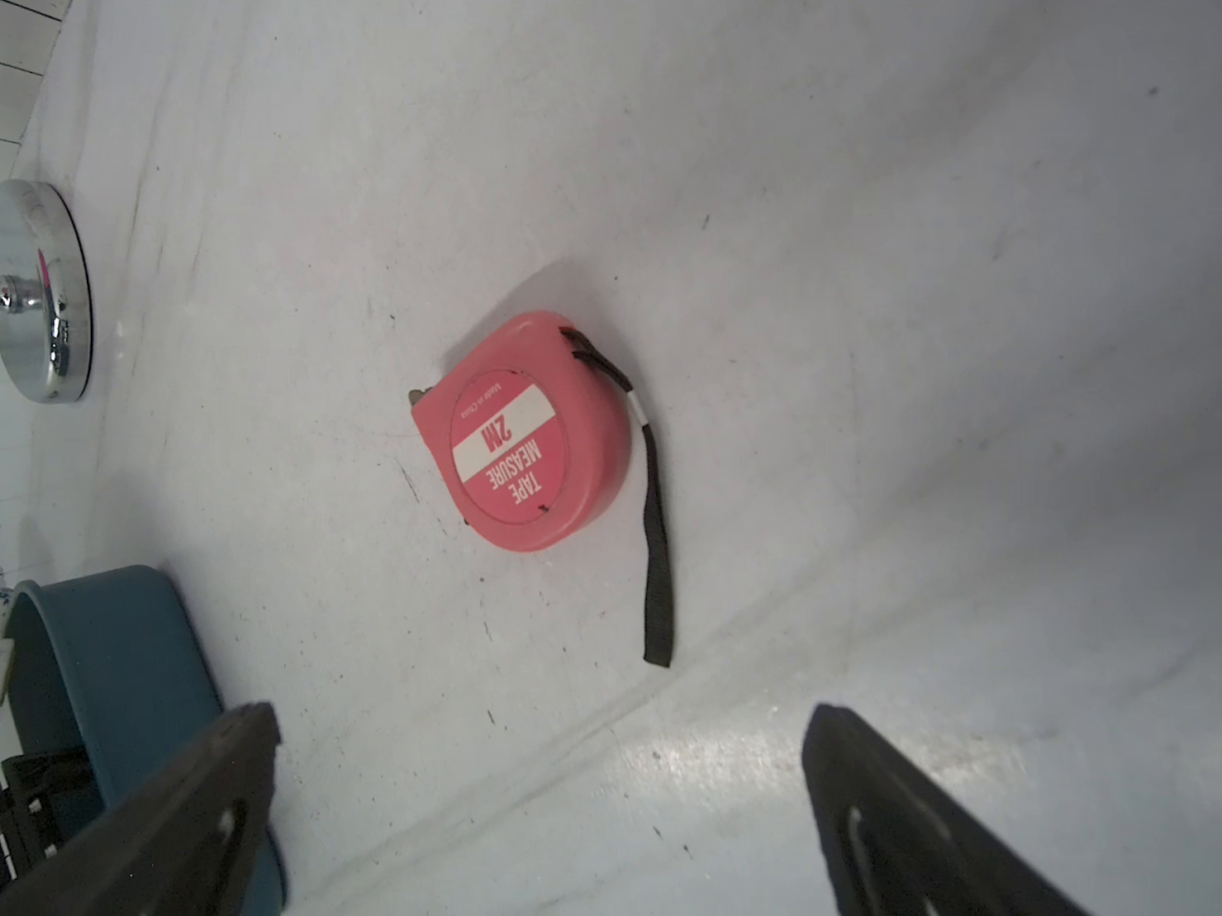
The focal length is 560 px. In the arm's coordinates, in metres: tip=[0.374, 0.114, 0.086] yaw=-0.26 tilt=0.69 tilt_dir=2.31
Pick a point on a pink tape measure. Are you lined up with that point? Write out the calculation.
Pink tape measure: at (524, 439)
Where the gripper would land if it went straight down: (690, 594)
Gap right in the picture ≈ -0.040 m
Gap up in the picture ≈ 0.039 m
Picture right, in the arm's axes = (cos(yaw), sin(yaw)) = (cos(-0.26), sin(-0.26)) = (0.966, -0.257)
Picture up, in the arm's axes = (-sin(yaw), cos(yaw)) = (0.257, 0.966)
Move = gap right * picture right + gap up * picture up = -0.040 * (0.966, -0.257) + 0.039 * (0.257, 0.966) = (-0.029, 0.048) m
Target = tip + move = (0.374, 0.114) + (-0.029, 0.048) = (0.345, 0.162) m
Length of the move = sqrt((-0.029)^2 + 0.048^2) = 0.056 m
Lined up (within 0.02 m)? 0.056 >= 0.02, so no
